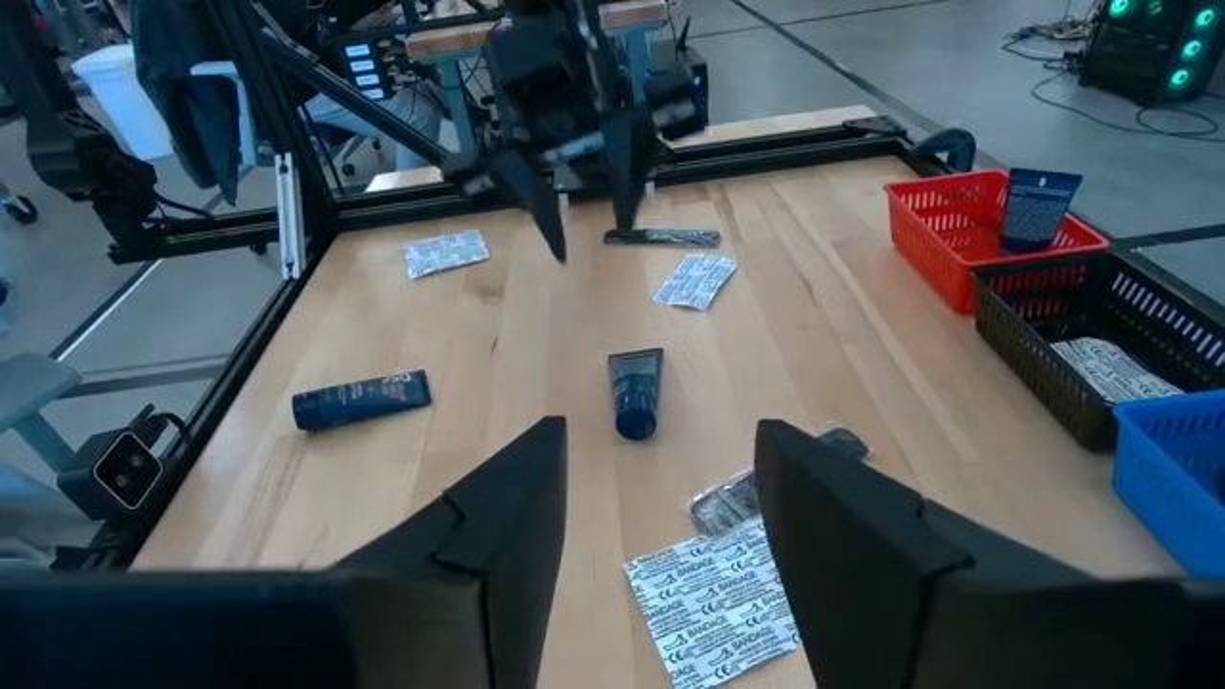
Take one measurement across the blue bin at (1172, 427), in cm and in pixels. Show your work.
Real span ≈ 8.0 cm
Opposite edges: (1169, 399), (1169, 550)
Span in pixels = 550 − 399 = 151 px
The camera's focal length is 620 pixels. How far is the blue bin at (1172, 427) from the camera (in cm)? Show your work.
Distance from the camera = focal length × real span ÷ span in pixels = 620 × 8.0 ÷ 151 = 32.8 cm
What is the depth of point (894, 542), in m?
0.066
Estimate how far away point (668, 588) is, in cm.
35.0
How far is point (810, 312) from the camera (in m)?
0.536
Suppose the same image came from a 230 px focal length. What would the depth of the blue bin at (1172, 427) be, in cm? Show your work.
Distance from the camera = focal length × real span ÷ span in pixels = 230 × 8.0 ÷ 151 = 12.2 cm
